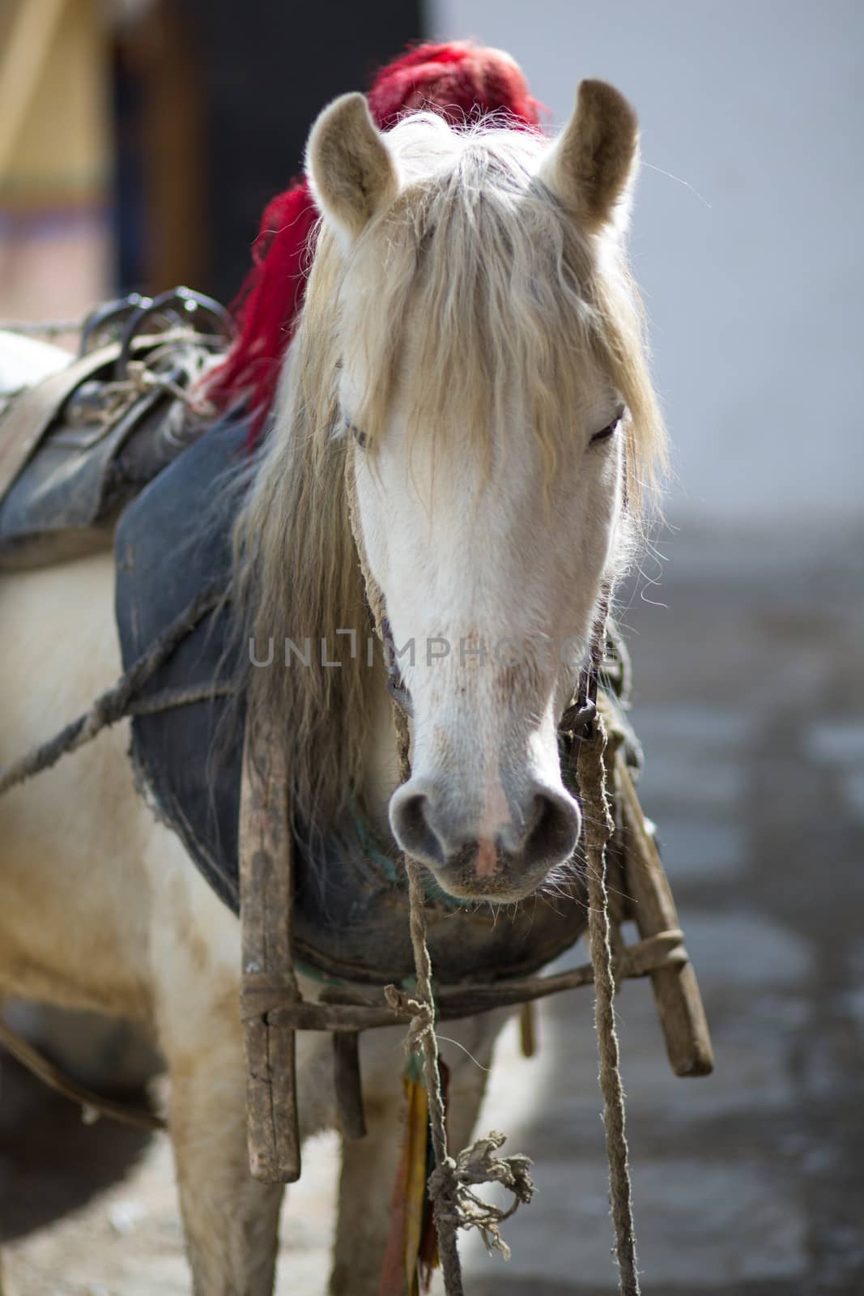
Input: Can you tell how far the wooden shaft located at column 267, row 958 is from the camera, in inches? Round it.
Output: 59 in
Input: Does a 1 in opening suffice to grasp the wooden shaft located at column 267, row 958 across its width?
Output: No
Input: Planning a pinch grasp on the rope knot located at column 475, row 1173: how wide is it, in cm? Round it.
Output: 7 cm
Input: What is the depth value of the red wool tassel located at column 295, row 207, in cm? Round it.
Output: 167 cm
